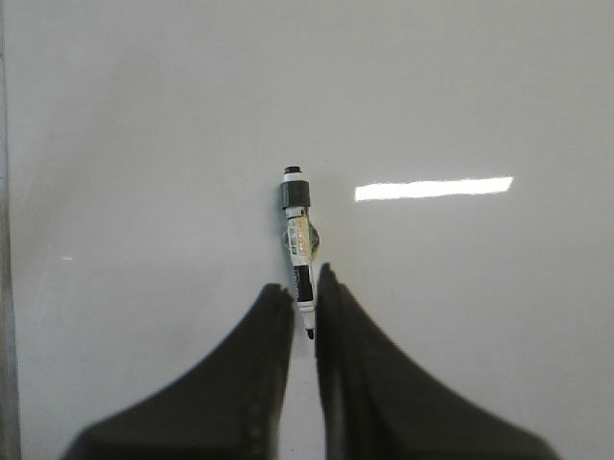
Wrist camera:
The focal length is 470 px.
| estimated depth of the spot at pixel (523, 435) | 0.061 m. |
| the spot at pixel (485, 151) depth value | 0.395 m. |
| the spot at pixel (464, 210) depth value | 0.394 m. |
